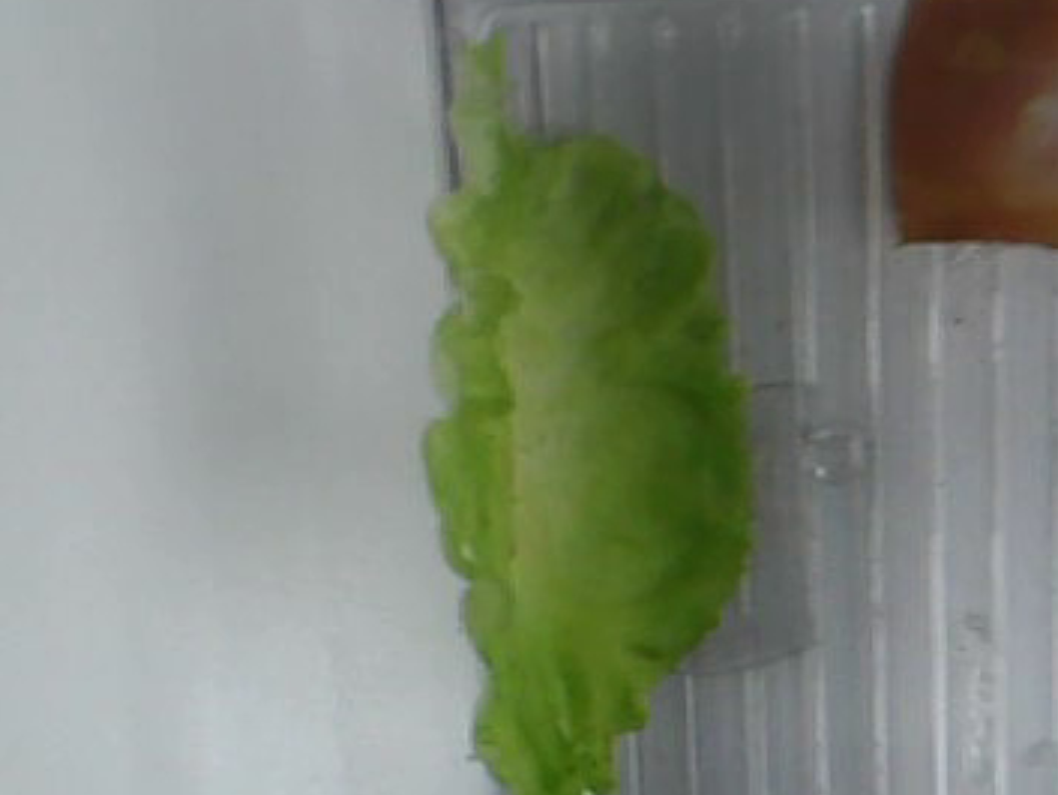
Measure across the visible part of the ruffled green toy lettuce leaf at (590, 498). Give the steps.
Physical span ~ 11.1 cm
Endpoints: (569, 138), (607, 790)
Span in the image = sqrt((607 - 569)**2 + (790 - 138)**2) = 653 px
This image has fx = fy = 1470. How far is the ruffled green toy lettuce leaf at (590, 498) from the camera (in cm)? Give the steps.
Depth = focal length * physical span / span in the image = 1470 * 11.1 / 653 = 25.0 cm
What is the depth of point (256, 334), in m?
0.26
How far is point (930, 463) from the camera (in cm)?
26.6
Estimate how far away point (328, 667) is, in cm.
26.9
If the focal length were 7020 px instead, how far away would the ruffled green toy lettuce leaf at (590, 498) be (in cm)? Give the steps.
Depth = focal length * physical span / span in the image = 7020 * 11.1 / 653 = 119.3 cm
